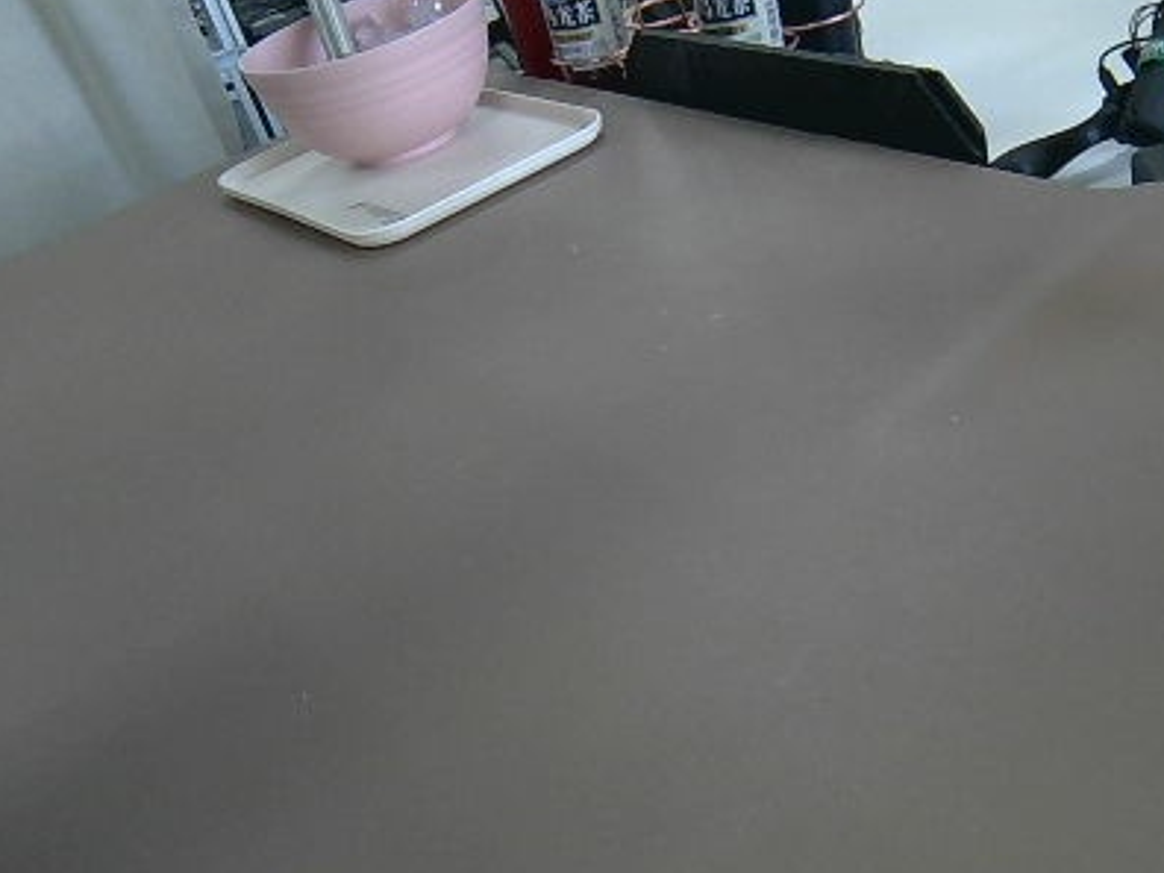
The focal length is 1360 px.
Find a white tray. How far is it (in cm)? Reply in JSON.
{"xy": [512, 136], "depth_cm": 105.2}
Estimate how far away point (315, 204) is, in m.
1.038
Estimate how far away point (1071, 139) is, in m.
0.994
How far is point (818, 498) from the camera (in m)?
0.578
